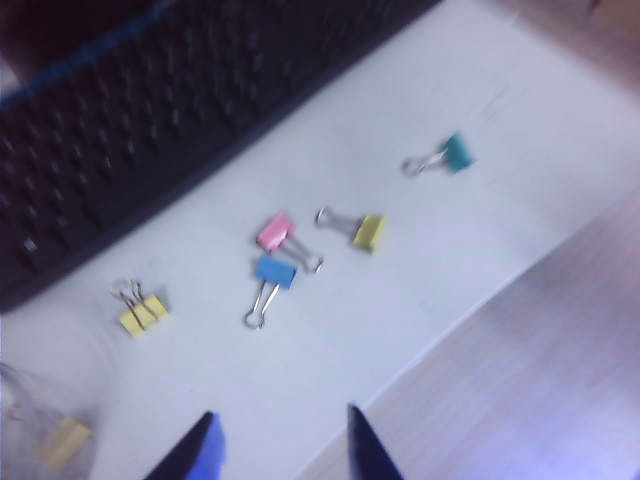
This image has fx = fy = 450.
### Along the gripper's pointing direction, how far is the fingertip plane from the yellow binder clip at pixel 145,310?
Approximately 17.0 cm.

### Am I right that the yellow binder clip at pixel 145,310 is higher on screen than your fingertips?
Yes.

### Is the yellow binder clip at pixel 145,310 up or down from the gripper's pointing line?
Down.

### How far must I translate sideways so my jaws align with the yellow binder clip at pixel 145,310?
11.1 cm left.

